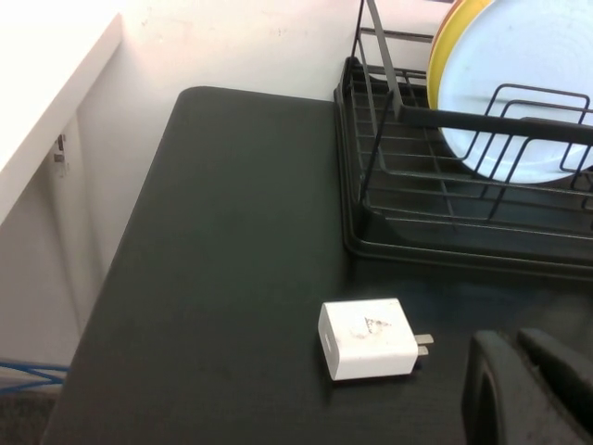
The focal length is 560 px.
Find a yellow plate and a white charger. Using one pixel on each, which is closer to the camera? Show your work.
Yellow plate: at (454, 30), depth: about 49.4 cm
White charger: at (367, 337), depth: about 35.9 cm
Depths: 35.9 < 49.4
Closer to the camera: white charger
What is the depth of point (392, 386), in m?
0.365
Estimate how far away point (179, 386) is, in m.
0.348
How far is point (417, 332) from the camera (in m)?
0.405
